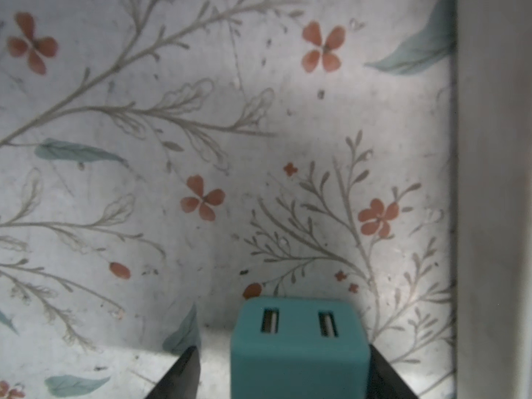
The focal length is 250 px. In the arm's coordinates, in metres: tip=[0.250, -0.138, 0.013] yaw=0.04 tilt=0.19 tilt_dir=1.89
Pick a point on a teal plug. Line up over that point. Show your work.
Teal plug: at (299, 345)
Where the gripper would land: (277, 362)
Gap right in the picture ≈ 0.007 m
Gap up in the picture ≈ 0.023 m
Picture right, in the arm's axes = (cos(yaw), sin(yaw)) = (cos(0.04), sin(0.04)) = (0.999, 0.040)
Picture up, in the arm's axes = (-sin(yaw), cos(yaw)) = (-0.040, 0.999)
Move = gap right * picture right + gap up * picture up = 0.007 * (0.999, 0.040) + 0.023 * (-0.040, 0.999) = (0.006, 0.023) m
Target = tip + move = (0.250, -0.138) + (0.006, 0.023) = (0.256, -0.115) m
Distance to move = sqrt(0.006^2 + 0.023^2) = 0.024 m
Lined up before the move (within 0.02 m)? 0.024 >= 0.02, so no
